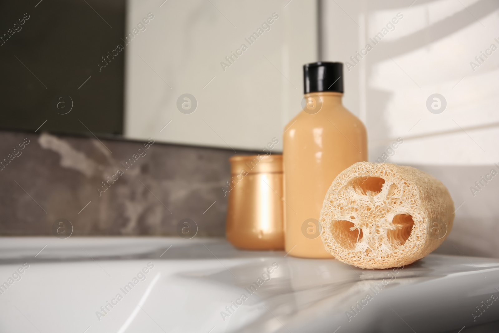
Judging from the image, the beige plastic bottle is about 18.1 cm long.
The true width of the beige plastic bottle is 7.7 cm.
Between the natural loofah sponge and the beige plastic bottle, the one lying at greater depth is the beige plastic bottle.
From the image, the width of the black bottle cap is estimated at 3.7 cm.
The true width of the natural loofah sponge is 7.9 cm.
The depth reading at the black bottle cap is 47.7 cm.
